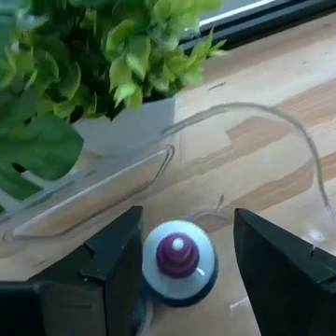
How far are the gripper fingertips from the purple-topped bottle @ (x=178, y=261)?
approx 15 mm

